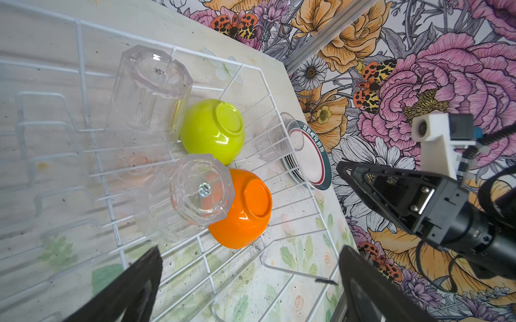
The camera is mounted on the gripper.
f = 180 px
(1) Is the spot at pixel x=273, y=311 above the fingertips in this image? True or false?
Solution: false
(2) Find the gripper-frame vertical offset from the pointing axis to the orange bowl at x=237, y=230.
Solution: down by 10.5 centimeters
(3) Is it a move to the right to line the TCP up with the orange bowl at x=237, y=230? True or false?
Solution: false
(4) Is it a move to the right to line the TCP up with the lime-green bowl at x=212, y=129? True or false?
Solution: false
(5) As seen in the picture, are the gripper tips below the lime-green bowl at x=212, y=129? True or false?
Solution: true
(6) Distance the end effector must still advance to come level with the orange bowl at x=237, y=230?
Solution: 11.3 centimeters
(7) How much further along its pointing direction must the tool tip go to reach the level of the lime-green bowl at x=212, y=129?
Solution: 18.4 centimeters
